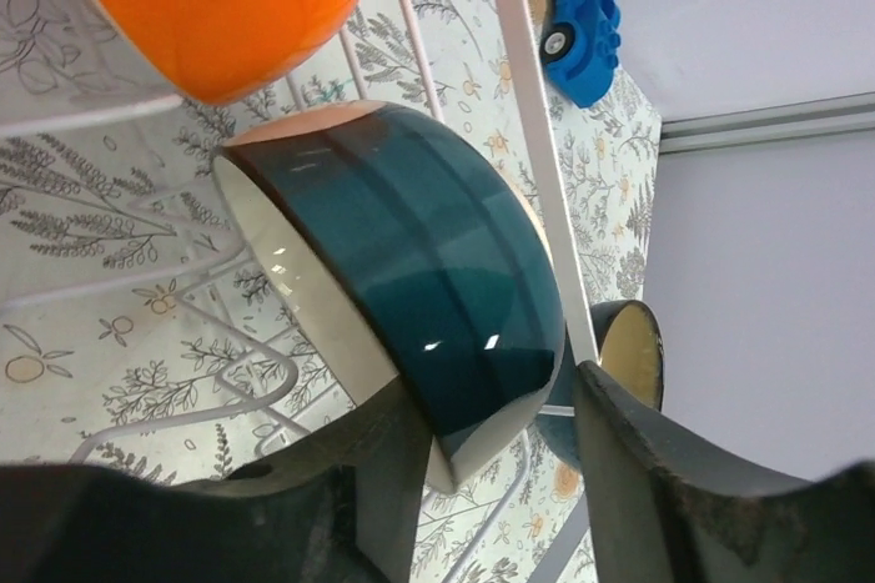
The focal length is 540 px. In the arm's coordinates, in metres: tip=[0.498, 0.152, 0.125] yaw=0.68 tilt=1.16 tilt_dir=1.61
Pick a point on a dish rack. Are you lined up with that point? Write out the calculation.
Dish rack: at (120, 105)
Spot straight below the gripper: (502, 372)
Offset right in the image ≈ -0.051 m
Offset up in the image ≈ 0.084 m
Image right, in the arm's axes = (cos(yaw), sin(yaw)) = (cos(0.68), sin(0.68)) = (0.778, 0.629)
Image up, in the arm's axes = (-sin(yaw), cos(yaw)) = (-0.629, 0.778)
Move = offset right × image right + offset up × image up = -0.051 × (0.778, 0.629) + 0.084 × (-0.629, 0.778) = (-0.093, 0.033) m
Target = tip + move = (0.498, 0.152) + (-0.093, 0.033) = (0.405, 0.185) m
Distance to move = √((-0.093)² + 0.033²) = 0.099 m
Lined up (within 0.02 m)? 0.099 ≥ 0.02, so no
